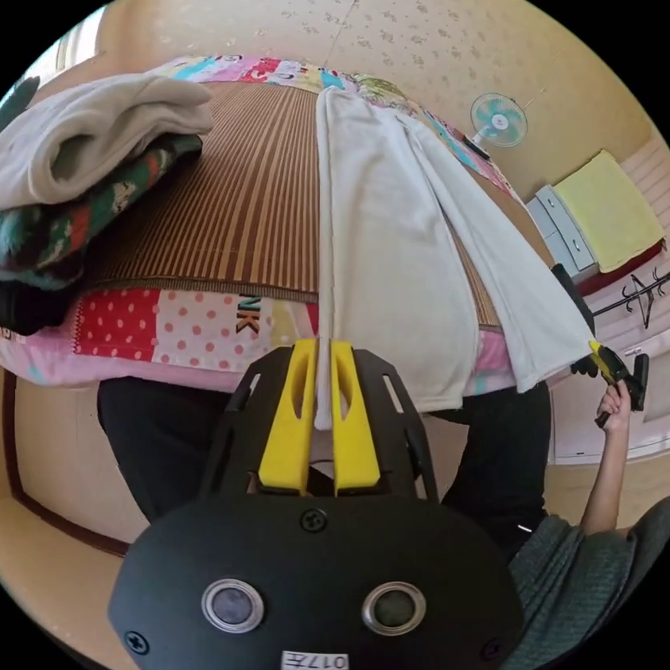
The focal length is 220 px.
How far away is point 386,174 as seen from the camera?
40.1cm

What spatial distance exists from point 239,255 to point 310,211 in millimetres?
131

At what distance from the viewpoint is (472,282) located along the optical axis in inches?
15.38

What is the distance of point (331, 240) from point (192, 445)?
28.6 centimetres

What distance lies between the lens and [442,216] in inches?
16.22

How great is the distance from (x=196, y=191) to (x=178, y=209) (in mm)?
43

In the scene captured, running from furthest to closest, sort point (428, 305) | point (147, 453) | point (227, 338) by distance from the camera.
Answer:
point (428, 305) > point (227, 338) > point (147, 453)

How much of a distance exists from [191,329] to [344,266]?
0.646ft

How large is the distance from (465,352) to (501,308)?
6.13 inches

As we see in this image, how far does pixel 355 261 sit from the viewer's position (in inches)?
11.67

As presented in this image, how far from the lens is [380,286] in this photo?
305mm

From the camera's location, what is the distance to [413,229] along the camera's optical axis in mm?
361

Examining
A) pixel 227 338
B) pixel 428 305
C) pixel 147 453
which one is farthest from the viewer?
pixel 428 305

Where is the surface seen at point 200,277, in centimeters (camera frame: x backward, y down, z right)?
(-21.0, -6.3, -14.3)

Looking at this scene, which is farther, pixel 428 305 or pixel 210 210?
pixel 428 305

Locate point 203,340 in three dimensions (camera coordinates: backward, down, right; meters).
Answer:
(-0.206, 0.005, -0.135)

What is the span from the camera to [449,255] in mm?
377

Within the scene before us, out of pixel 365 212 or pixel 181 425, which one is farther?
pixel 365 212

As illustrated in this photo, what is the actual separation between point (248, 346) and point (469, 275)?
416mm

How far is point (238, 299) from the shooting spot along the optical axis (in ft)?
0.730

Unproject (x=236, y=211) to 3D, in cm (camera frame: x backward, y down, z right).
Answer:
(-25.5, -16.6, -12.8)

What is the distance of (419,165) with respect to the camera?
17.43 inches
